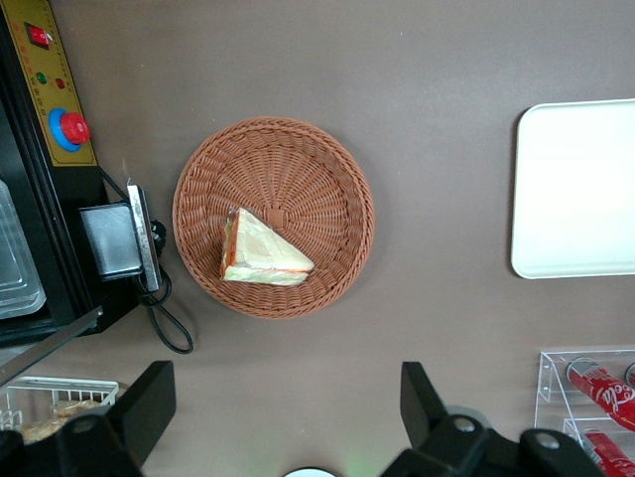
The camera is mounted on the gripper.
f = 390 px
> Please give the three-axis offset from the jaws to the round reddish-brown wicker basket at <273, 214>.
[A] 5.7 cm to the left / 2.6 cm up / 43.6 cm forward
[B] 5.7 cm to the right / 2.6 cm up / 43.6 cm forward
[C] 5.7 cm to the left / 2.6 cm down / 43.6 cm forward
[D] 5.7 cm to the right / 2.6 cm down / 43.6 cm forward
A
